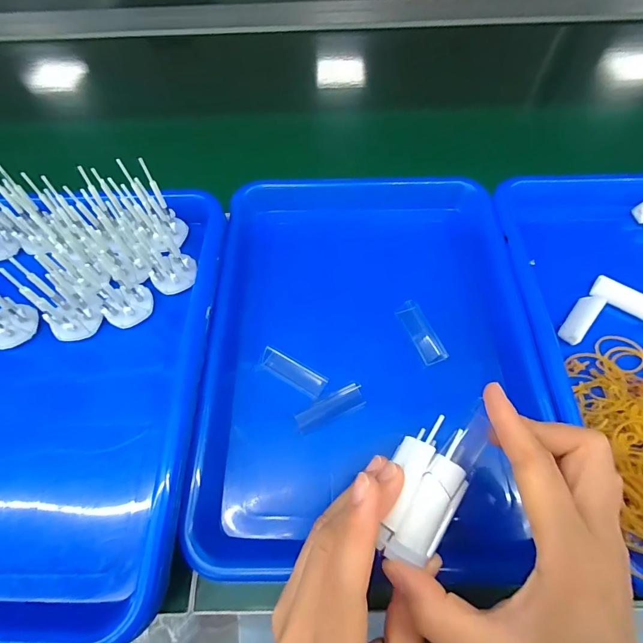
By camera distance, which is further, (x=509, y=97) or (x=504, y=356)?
(x=509, y=97)

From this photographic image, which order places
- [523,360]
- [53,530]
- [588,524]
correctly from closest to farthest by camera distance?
[588,524]
[53,530]
[523,360]

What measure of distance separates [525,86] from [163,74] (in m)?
1.337

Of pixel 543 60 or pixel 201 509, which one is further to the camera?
pixel 543 60

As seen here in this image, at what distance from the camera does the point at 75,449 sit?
0.276 m

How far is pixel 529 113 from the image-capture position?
44.16 inches

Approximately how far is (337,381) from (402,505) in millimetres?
128

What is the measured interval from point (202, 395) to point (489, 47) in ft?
4.167

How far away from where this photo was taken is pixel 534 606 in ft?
0.504

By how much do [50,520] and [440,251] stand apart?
360 millimetres

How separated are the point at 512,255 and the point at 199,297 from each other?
260 millimetres

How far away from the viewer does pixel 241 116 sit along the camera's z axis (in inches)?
67.93

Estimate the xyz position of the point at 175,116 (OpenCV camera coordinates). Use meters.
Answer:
(-0.655, -0.921, 1.691)

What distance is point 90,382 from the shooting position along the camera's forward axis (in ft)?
0.981

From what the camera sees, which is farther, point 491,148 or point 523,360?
point 491,148

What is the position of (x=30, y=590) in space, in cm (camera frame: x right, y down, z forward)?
(-17.1, 15.8, 22.1)

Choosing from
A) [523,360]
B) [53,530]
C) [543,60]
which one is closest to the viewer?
[53,530]

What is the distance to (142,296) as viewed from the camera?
1.017 ft

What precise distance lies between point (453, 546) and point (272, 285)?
9.57 inches

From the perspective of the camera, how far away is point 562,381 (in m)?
0.264

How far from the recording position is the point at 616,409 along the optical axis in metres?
0.270

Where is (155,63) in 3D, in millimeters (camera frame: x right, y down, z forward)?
(-649, -1011, 1476)

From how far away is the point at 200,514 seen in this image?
24.0 cm
